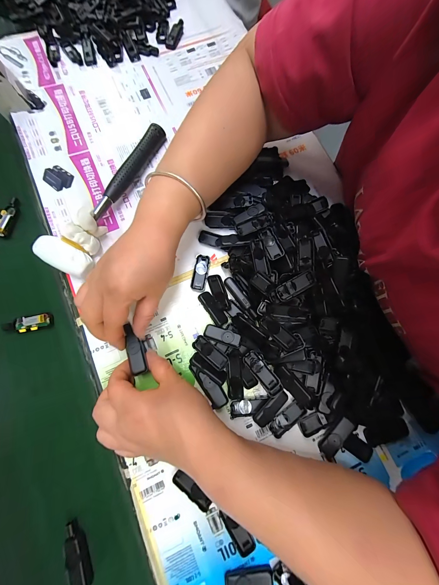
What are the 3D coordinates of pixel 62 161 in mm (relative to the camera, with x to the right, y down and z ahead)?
(-222, -185, 315)

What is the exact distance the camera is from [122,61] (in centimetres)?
36.0

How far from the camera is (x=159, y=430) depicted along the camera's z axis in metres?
0.183

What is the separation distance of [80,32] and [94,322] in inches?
18.99

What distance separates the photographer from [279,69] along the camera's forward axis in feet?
0.632

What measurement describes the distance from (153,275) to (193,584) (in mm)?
302

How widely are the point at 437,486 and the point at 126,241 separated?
322 mm

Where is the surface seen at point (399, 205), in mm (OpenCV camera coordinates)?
(156, -75, 194)

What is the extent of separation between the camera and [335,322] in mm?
249

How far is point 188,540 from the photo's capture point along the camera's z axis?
22.5cm

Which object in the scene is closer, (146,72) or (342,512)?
(342,512)

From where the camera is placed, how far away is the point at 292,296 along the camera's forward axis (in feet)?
0.822

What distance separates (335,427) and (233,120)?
0.331 meters

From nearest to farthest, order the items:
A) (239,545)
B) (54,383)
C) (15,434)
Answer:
1. (239,545)
2. (15,434)
3. (54,383)

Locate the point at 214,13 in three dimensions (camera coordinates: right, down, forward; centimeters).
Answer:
(-0.8, -48.2, 38.5)

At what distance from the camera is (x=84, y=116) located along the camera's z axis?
33.0 cm

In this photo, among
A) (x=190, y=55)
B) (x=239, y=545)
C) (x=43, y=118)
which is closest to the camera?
(x=239, y=545)

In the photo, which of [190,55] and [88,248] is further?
[190,55]

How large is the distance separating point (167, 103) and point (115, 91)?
0.273 ft

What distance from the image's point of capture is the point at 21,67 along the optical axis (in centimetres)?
34.9

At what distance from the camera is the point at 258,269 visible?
0.874ft

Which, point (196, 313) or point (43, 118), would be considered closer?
point (196, 313)

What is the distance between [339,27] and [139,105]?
0.972 ft
